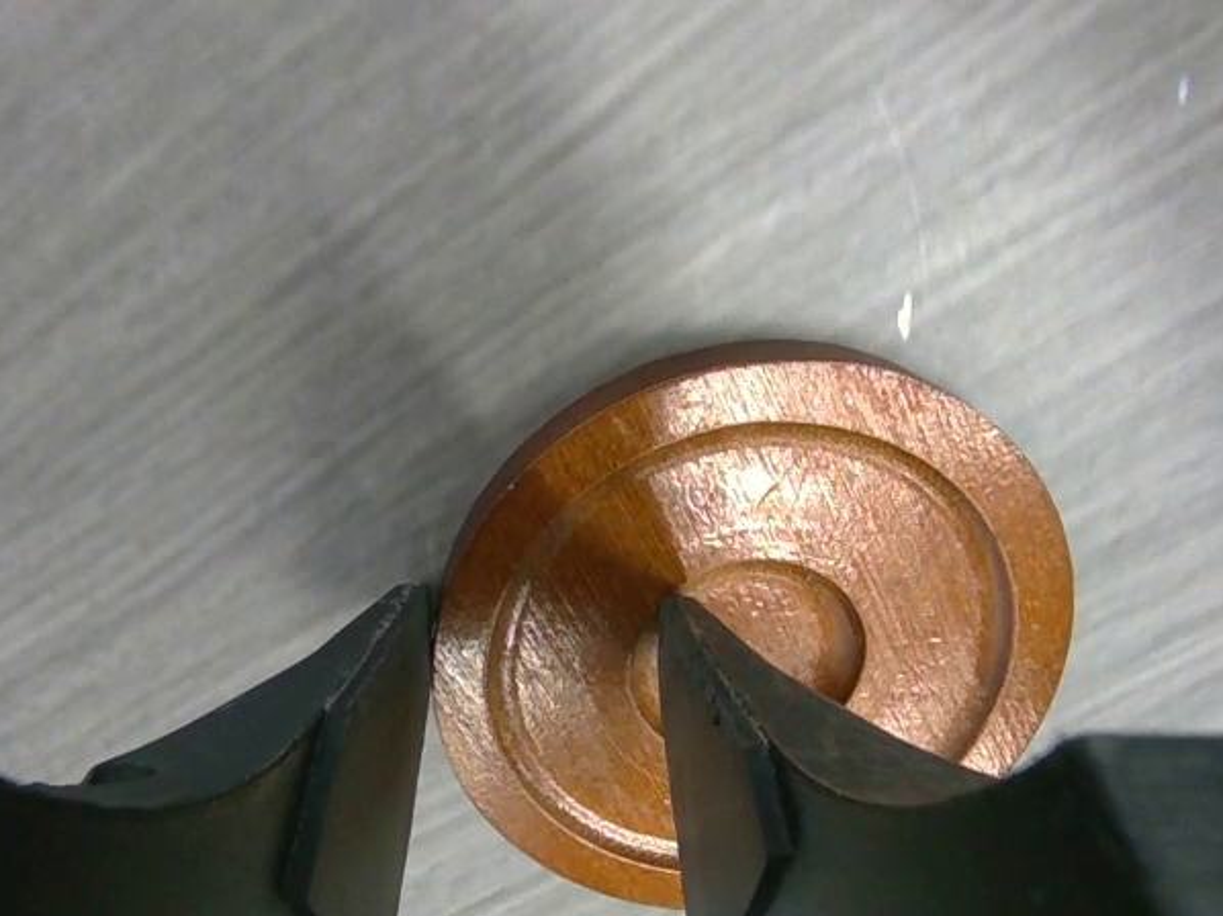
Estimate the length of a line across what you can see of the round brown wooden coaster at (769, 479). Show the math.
True span ≈ 10.6 cm
Edges: (439, 727), (1039, 480)
Span in the image = √((1039 − 439)² + (727 − 480)²) = 649 px
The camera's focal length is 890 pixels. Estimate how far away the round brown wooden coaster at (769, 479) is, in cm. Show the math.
Depth = focal length × true span / span in the image = 890 × 10.6 / 649 = 14.5 cm
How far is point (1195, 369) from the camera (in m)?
0.144
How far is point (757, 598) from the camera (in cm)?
14.8
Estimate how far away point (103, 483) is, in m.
0.139
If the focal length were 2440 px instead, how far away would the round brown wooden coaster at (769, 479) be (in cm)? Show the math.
Depth = focal length × true span / span in the image = 2440 × 10.6 / 649 = 39.9 cm
